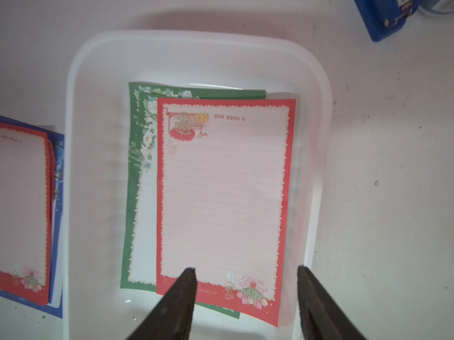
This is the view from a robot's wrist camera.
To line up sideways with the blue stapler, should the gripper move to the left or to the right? right
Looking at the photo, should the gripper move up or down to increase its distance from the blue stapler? down
